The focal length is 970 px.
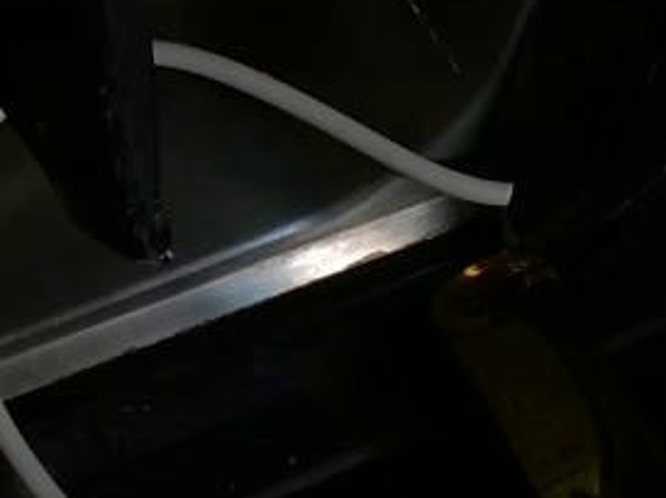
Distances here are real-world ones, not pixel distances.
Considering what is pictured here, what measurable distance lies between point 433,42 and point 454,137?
0.044 meters

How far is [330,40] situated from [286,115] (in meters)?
0.040

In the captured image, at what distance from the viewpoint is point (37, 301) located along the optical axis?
42.6cm

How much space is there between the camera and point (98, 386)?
0.444 metres

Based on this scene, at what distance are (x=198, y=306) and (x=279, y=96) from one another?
10.1cm

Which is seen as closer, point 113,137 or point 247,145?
point 113,137

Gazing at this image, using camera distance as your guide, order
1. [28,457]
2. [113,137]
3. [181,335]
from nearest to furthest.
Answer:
[113,137] < [28,457] < [181,335]

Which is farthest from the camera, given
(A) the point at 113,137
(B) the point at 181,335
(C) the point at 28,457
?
(B) the point at 181,335

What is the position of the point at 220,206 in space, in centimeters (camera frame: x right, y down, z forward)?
(-5.3, -1.9, 45.3)

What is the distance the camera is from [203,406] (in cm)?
49.3

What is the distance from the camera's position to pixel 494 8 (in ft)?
1.361

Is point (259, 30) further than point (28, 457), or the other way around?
point (259, 30)

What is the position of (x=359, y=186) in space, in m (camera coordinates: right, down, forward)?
(0.011, -0.027, 0.463)

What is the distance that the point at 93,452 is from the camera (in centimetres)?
47.4

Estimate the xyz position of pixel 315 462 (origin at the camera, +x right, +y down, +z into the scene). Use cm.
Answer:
(-1.0, 11.9, 52.7)

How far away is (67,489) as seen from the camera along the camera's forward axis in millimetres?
476

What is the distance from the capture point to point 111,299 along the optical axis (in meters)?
0.431

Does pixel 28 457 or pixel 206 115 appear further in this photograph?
pixel 206 115

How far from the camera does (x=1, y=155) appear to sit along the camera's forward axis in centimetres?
45.4

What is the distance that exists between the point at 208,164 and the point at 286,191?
0.127ft

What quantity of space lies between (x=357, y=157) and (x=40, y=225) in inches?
5.94

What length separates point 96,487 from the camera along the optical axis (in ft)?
1.601

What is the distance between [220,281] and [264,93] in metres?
0.087
